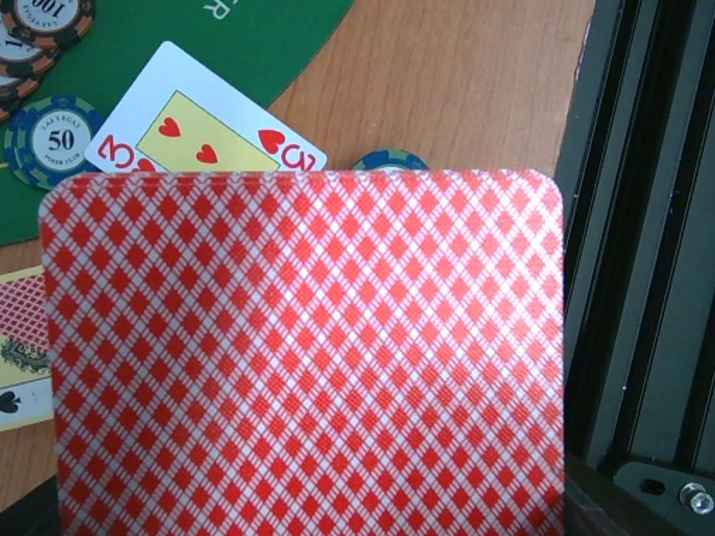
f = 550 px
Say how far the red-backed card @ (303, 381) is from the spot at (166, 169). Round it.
Best guess: 19 cm.
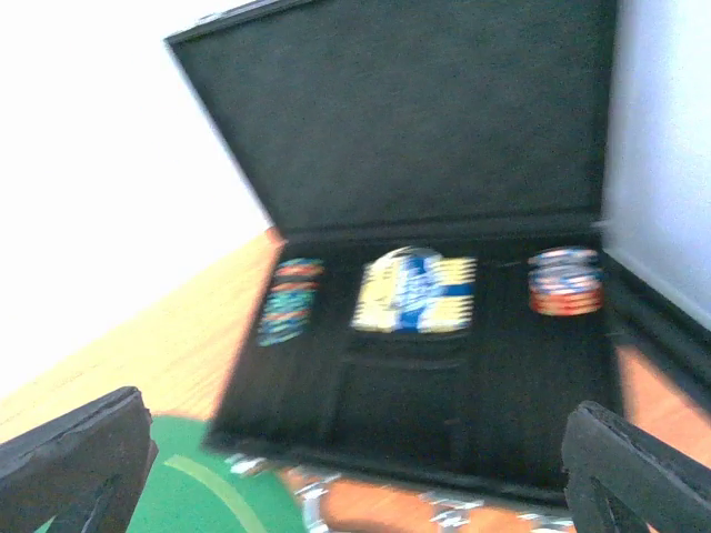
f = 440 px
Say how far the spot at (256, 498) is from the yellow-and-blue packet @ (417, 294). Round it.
Best guess: 20 cm.
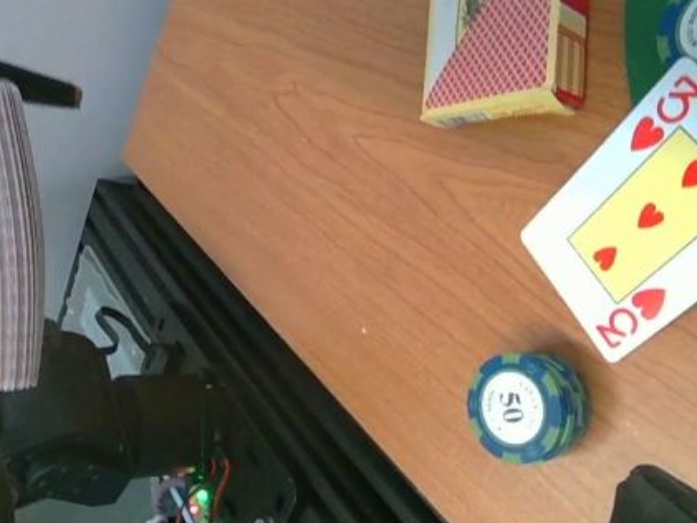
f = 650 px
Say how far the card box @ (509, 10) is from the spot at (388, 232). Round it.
Best guess: 12 cm.
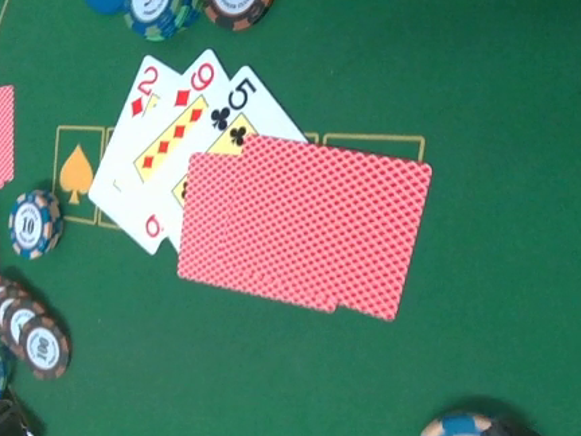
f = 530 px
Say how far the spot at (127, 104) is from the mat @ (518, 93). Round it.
Best guess: 19 cm.
